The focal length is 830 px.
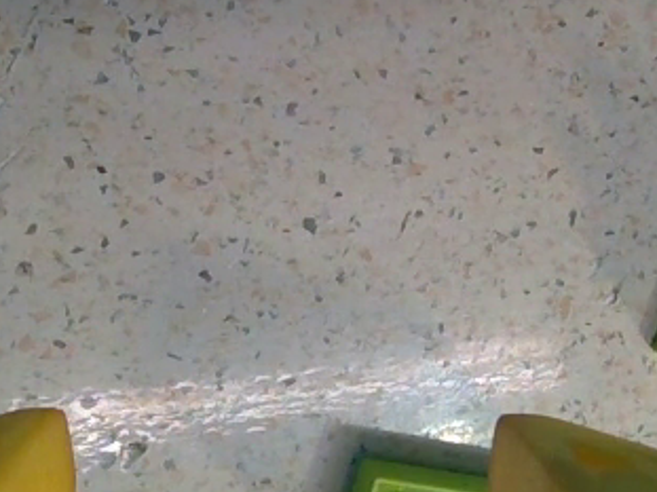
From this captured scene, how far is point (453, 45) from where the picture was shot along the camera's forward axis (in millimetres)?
201

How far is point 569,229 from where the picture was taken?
22.5 cm

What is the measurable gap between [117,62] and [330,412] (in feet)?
0.34

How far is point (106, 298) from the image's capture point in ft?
0.62

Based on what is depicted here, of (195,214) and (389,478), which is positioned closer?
(195,214)

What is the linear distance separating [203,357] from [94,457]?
1.37 inches

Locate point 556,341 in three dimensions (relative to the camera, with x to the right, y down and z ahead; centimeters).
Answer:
(6.1, 2.5, 23.2)

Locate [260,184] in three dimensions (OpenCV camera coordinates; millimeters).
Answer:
(-16, -15, 194)

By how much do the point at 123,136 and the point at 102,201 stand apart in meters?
0.02

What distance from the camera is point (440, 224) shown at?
0.21 m

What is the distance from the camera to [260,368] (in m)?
0.21

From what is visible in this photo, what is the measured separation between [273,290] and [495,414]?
74 mm

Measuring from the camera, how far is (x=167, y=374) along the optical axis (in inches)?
7.83

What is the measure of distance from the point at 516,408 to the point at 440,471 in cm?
2.9

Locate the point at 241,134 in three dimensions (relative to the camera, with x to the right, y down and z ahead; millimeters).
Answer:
(-20, -26, 190)

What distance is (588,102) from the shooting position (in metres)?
0.22

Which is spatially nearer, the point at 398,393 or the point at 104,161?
the point at 104,161

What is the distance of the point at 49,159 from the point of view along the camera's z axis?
177 mm

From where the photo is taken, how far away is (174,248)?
0.19 meters

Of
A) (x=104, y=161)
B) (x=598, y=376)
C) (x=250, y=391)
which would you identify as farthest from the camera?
(x=598, y=376)

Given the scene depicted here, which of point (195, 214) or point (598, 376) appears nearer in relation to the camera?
point (195, 214)

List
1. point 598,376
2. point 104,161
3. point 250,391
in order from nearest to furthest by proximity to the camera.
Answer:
point 104,161 → point 250,391 → point 598,376
